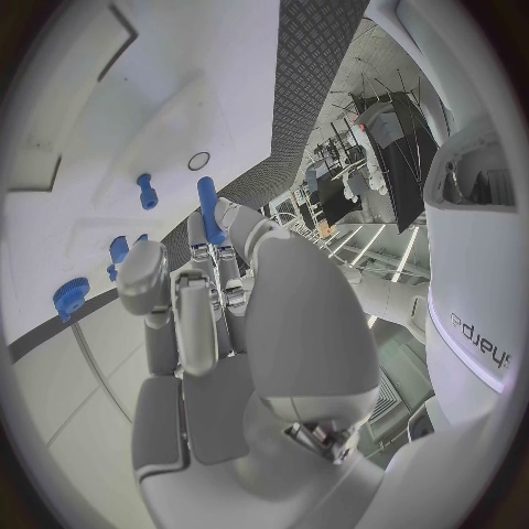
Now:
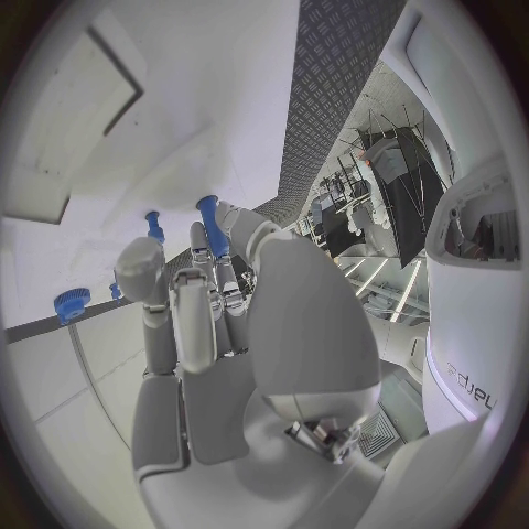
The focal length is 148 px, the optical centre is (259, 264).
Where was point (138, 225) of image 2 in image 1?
[130, 191]
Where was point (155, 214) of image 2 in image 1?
[147, 177]
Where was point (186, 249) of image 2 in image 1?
[183, 220]
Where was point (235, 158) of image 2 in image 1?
[225, 110]
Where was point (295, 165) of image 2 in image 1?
[288, 120]
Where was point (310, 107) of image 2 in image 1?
[298, 56]
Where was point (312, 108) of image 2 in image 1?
[301, 57]
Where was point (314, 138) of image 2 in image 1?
[305, 89]
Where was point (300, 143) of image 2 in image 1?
[291, 95]
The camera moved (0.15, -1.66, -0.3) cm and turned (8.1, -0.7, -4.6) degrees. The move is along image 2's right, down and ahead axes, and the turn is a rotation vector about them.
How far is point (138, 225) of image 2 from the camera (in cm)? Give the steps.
Match in image 1: (130, 191)
Lens distortion: too large to triangulate
Estimated depth: about 10.0 cm
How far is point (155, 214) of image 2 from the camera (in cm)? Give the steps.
Match in image 1: (147, 177)
Lens distortion: too large to triangulate
Estimated depth: about 9.9 cm
